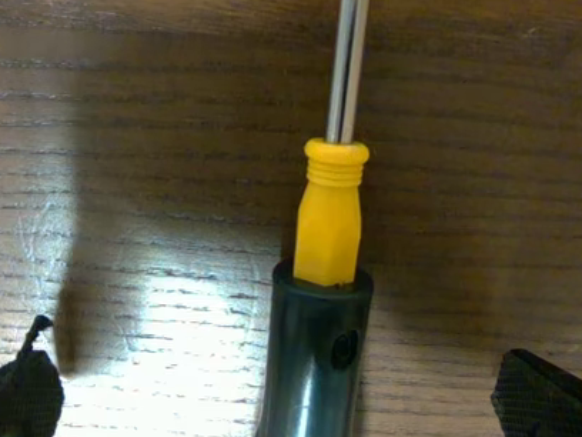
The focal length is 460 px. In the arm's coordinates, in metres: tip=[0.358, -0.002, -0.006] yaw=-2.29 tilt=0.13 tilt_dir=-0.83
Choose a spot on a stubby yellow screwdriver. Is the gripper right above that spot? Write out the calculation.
Stubby yellow screwdriver: pixel (321, 286)
Going straight down, the gripper lands at: (272, 389)
Error right in the image ≈ 0.009 m
Error up in the image ≈ 0.026 m
Image right, in the arm's axes = (cos(yaw), sin(yaw)) = (cos(-2.29), sin(-2.29)) = (-0.659, -0.752)
Image up, in the arm's axes = (-sin(yaw), cos(yaw)) = (0.752, -0.659)
Move = error right * image right + error up * image up = 0.009 * (-0.659, -0.752) + 0.026 * (0.752, -0.659) = (0.014, -0.024) m
New position = tip + move = (0.358, -0.002) + (0.014, -0.024) = (0.372, -0.026) m
Distance to move = sqrt(0.014^2 + (-0.024)^2) = 0.028 m
Lined up (within 0.02 m)? 0.028 >= 0.02, so no
